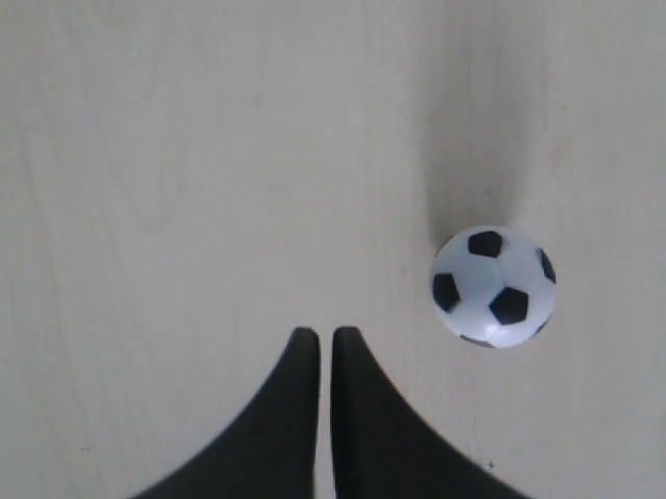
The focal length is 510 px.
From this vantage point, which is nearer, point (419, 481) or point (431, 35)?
point (419, 481)

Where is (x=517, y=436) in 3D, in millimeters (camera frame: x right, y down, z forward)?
(66, 73, 182)

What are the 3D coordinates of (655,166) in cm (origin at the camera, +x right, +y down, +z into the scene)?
(10.5, -2.0, 16.8)

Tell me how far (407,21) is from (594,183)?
0.079 meters

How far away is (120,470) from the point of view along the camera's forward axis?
0.573 ft

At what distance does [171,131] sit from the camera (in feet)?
0.509

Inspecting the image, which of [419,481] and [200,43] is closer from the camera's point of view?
[419,481]

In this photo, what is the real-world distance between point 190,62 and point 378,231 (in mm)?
76

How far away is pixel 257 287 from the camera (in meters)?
0.166

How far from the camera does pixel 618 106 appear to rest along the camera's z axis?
0.534ft

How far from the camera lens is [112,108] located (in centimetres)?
15.3

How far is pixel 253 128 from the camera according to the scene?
0.513 feet

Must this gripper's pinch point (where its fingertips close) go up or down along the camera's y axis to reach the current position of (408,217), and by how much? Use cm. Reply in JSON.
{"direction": "up", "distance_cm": 3.5}

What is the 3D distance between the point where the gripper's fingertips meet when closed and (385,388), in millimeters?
33

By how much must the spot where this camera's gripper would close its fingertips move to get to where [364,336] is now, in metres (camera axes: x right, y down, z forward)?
(0.012, 0.004, 0.051)

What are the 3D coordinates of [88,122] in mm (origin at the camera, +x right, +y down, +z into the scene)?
(-72, -32, 153)

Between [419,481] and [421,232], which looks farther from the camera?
[421,232]

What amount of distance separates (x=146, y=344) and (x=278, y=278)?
4.8 centimetres

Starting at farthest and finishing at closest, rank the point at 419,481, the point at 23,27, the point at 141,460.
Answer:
the point at 141,460
the point at 23,27
the point at 419,481

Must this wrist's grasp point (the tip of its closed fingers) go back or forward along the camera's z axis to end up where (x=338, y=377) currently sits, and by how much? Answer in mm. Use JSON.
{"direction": "back", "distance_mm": 26}

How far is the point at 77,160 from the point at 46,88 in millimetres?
22

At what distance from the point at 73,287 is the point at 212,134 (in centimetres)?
6.6

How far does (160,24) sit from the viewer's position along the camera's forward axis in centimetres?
14.9

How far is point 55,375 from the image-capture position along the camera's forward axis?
168 mm

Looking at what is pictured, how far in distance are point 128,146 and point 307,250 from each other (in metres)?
0.063

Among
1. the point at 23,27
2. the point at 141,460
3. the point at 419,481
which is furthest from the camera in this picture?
the point at 141,460

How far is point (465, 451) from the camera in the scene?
182mm
